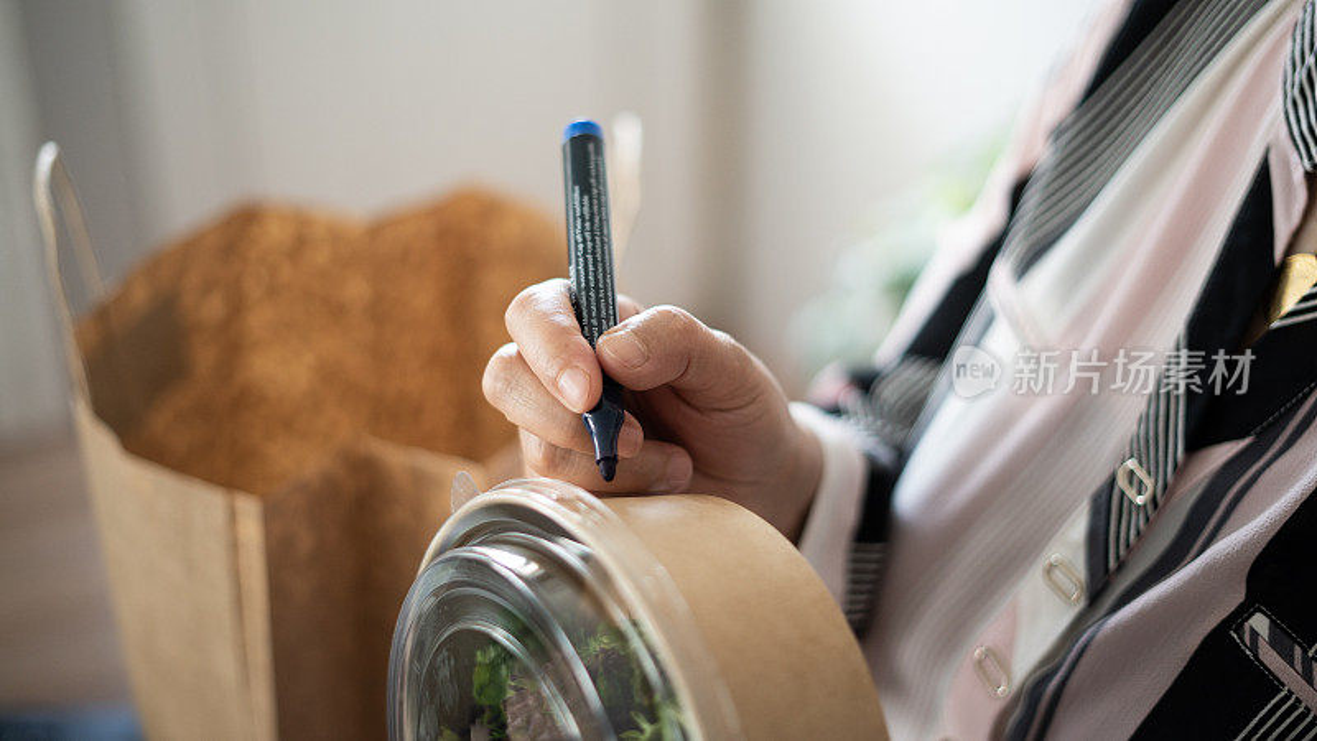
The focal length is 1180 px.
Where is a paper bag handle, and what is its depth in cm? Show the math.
Pixel: (76, 228)
Edge pixels: (50, 142), (86, 399)
Span in the image = √((86 - 50)² + (399 - 142)²) = 260 px
Physical span ≈ 9.8 cm
Distance = focal length · physical span / span in the image = 1180 · 9.8 / 260 = 44.5 cm
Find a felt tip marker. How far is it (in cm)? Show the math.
Pixel: (593, 272)
Edge pixels: (580, 121), (609, 480)
Span in the image = √((609 - 580)² + (480 - 121)²) = 360 px
Physical span ≈ 11.6 cm
Distance = focal length · physical span / span in the image = 1180 · 11.6 / 360 = 38.0 cm
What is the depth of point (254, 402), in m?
0.59
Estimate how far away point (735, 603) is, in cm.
30.6
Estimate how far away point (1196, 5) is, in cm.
46.7
